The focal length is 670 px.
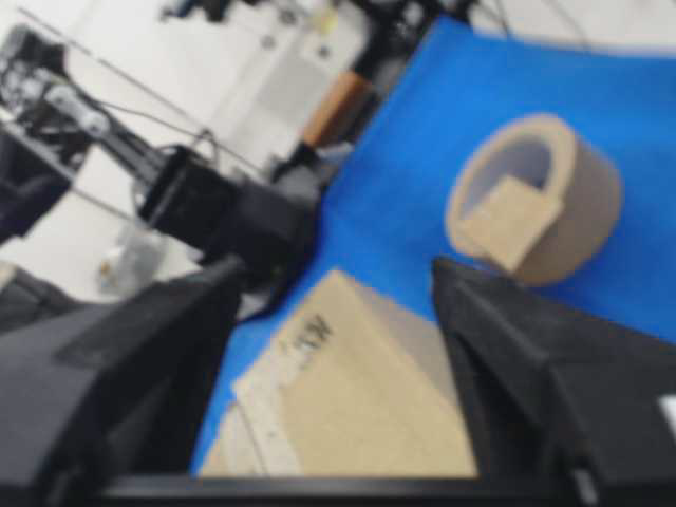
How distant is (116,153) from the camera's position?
0.79 m

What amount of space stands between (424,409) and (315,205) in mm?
510

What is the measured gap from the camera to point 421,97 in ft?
2.27

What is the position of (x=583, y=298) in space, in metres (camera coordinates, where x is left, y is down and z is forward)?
(-0.148, 0.029, 0.387)

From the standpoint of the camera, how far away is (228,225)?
0.72m

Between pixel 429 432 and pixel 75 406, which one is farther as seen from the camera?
pixel 429 432

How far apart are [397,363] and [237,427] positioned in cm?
14.4

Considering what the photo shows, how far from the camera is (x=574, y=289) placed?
1.301ft

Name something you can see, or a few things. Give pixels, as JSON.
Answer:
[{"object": "tape", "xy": [514, 222]}]

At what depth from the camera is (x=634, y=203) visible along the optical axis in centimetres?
39.1

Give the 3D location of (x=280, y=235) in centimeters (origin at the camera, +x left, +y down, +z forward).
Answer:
(5.0, -1.5, 73.3)

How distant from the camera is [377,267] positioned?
0.59m

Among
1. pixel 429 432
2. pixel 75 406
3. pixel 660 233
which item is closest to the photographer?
pixel 75 406

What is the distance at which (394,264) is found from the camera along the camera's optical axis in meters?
0.57

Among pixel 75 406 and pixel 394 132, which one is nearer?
pixel 75 406

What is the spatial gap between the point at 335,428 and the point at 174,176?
0.46 meters

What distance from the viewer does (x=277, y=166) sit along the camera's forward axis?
2.948 ft

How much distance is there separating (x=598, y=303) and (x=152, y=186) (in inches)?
19.14
